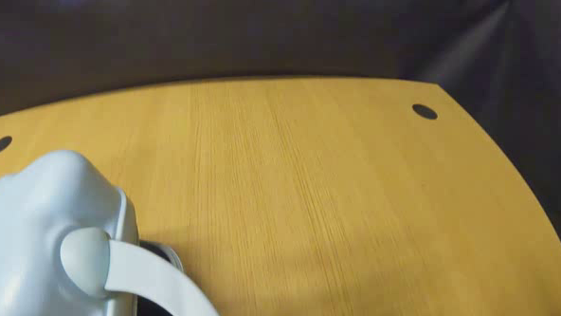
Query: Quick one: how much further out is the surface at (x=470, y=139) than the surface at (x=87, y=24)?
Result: Something like 0.121 metres.
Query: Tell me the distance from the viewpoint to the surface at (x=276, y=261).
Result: The surface at (x=276, y=261) sits about 0.303 metres away.
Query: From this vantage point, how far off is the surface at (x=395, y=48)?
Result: It's roughly 0.595 metres from the lens.
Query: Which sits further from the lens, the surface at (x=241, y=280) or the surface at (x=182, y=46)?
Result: My answer is the surface at (x=182, y=46).
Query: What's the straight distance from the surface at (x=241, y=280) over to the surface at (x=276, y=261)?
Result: 0.045 metres or so.
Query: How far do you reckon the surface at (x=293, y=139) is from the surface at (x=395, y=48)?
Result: Straight line: 0.369 metres.
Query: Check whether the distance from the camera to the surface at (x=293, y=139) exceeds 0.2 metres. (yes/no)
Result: yes
